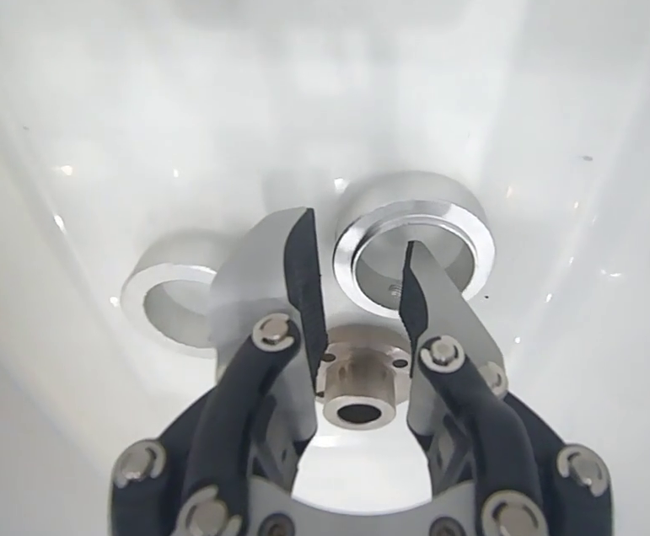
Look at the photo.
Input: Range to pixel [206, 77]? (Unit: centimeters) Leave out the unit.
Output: 10.3
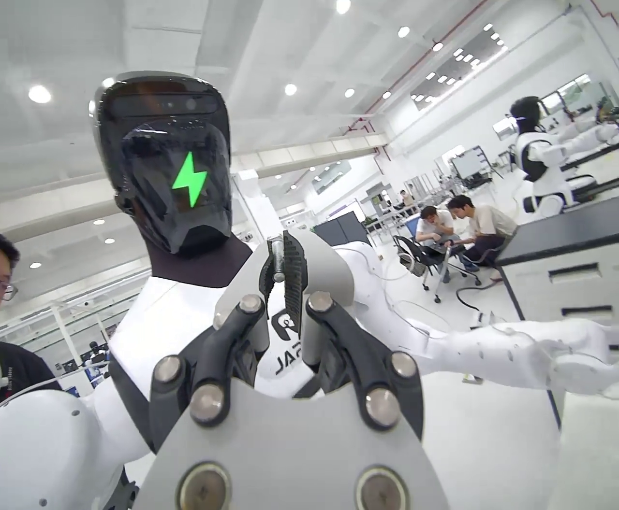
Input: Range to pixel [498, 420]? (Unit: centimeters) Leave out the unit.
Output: 117.2
